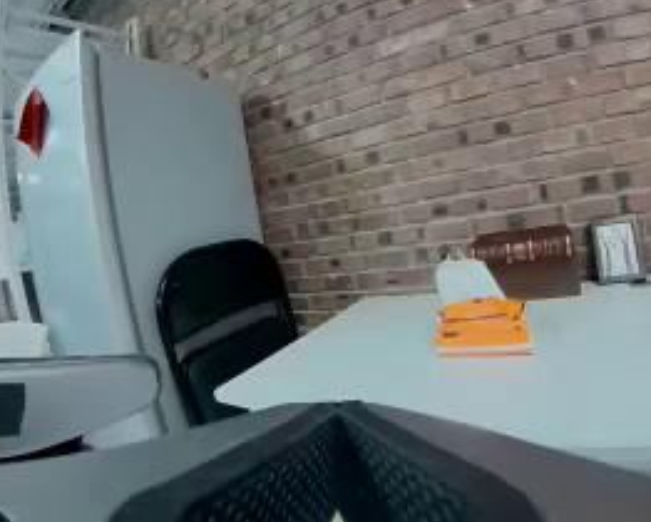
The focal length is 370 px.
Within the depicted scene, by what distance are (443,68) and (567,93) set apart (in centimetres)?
32.3

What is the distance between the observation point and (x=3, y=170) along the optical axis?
995 mm

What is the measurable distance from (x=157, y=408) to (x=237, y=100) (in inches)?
36.64

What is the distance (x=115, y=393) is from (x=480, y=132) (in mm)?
955

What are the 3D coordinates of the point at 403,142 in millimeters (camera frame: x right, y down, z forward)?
(214, -323, 985)

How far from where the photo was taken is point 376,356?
701 mm

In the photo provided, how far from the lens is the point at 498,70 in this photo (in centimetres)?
81.2

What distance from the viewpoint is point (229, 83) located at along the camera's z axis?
1.117 metres

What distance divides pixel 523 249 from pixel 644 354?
341 millimetres

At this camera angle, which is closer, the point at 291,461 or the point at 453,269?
the point at 291,461

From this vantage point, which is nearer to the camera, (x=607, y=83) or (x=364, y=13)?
(x=607, y=83)

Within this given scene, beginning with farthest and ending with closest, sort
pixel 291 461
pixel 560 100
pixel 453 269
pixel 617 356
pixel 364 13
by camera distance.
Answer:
pixel 364 13 → pixel 560 100 → pixel 453 269 → pixel 617 356 → pixel 291 461

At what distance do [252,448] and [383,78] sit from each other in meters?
1.064

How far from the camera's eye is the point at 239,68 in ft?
4.025

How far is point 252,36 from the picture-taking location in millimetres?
1169

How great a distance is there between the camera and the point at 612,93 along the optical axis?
2.252ft

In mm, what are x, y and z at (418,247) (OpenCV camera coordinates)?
(259, -36, 1028)

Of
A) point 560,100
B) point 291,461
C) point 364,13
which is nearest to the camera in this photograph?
point 291,461

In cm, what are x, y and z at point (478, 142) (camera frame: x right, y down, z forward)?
(39.0, -29.6, 88.3)

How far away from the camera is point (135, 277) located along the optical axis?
82.6cm

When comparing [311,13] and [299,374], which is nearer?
[299,374]

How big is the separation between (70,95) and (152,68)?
234 mm

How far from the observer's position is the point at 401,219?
1038 millimetres
